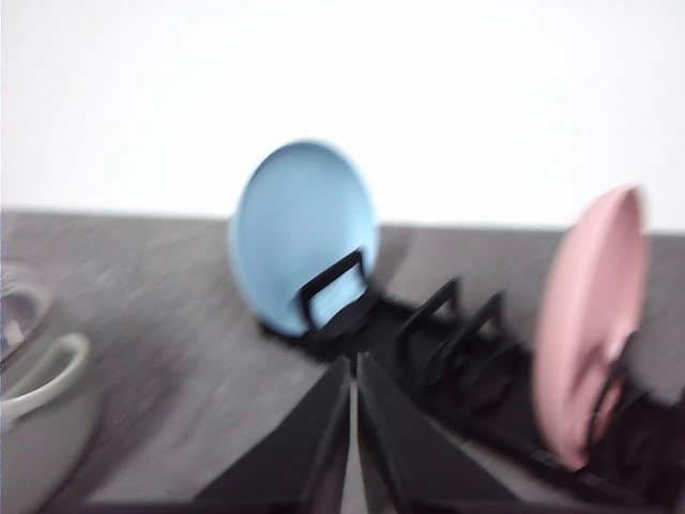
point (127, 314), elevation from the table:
0 in
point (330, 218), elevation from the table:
4 in
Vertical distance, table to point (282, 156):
7 in
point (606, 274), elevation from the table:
4 in
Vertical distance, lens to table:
13 in
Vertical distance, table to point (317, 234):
4 in
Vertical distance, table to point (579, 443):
2 in
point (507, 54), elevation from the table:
9 in
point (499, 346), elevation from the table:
1 in
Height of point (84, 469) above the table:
0 in
